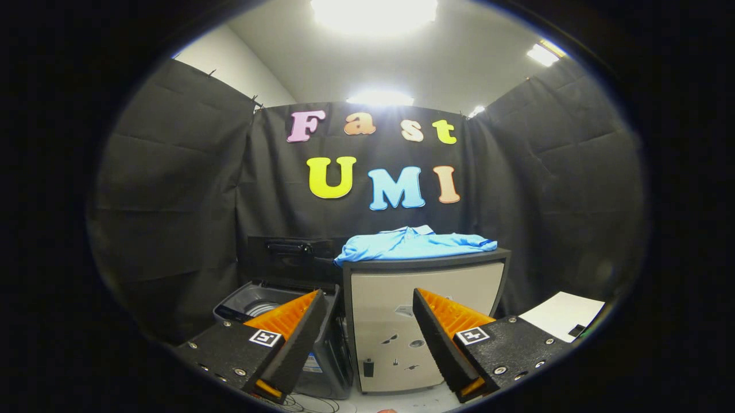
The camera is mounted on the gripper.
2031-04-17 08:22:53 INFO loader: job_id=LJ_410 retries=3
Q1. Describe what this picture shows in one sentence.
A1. A fisheye view past two gripper jaws shows a light blue shirt on a pale-fronted cabinet beside a dark washing machine, with colourful letters on black curtains behind.

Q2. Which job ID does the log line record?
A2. LJ_410

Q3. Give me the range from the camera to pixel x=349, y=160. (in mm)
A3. 1203 millimeters

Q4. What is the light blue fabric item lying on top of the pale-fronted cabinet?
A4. It is a light blue shirt.

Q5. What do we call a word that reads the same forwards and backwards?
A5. It is called a palindrome.

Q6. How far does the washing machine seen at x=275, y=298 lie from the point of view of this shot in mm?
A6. 567 millimeters

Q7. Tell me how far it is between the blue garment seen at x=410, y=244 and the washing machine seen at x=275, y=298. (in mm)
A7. 545 millimeters

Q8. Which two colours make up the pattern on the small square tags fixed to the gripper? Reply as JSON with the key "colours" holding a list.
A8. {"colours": ["black", "white"]}

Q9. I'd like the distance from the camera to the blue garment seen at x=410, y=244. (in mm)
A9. 456 millimeters

